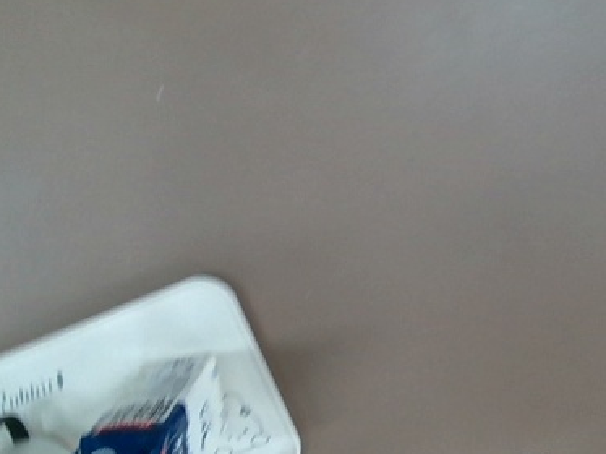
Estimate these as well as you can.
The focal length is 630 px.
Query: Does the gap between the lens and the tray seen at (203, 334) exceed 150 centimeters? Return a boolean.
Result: False
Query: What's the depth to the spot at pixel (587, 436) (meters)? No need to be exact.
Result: 0.61 meters from the camera.
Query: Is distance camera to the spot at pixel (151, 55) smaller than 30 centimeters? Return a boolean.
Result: False
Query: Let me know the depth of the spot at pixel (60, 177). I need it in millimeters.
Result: That's 615 millimeters.
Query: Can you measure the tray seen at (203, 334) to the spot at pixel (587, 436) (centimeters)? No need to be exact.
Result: It's about 40 centimeters.
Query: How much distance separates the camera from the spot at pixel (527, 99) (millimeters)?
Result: The camera is 567 millimeters from the spot at pixel (527, 99).
